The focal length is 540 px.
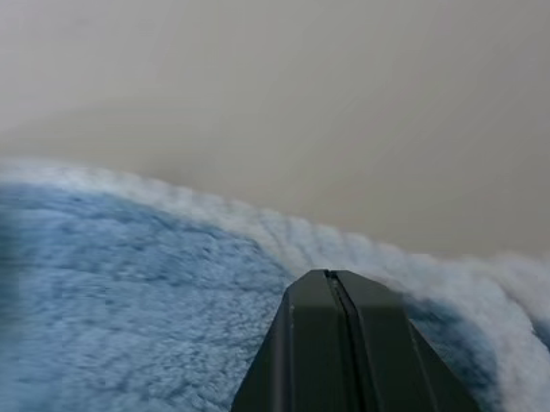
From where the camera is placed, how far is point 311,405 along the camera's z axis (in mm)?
60

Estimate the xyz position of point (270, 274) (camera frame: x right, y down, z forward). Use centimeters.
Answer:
(-0.1, 1.3, 10.1)

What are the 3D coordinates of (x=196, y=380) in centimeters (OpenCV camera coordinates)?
(-1.4, 3.1, 9.1)

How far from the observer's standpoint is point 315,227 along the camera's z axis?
115mm

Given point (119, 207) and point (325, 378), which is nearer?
point (325, 378)

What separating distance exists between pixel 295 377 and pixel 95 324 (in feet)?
0.167

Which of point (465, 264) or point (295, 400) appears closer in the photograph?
point (295, 400)

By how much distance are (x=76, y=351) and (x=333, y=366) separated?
0.054 meters

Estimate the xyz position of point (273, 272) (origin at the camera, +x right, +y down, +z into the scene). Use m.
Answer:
(0.000, 0.013, 0.101)

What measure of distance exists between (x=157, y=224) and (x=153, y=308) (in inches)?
0.70

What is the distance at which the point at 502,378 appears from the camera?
0.081 metres

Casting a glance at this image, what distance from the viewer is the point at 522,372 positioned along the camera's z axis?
3.15 inches

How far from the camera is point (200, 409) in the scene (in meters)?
0.088

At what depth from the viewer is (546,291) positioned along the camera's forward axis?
0.295 ft

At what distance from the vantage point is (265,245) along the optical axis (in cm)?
10.3

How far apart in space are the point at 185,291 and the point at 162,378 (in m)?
0.018

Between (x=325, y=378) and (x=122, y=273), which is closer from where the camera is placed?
(x=325, y=378)

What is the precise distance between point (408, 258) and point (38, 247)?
0.250 feet

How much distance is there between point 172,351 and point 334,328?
0.121ft

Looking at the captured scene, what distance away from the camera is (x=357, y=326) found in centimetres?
7.1

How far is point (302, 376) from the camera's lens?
63mm
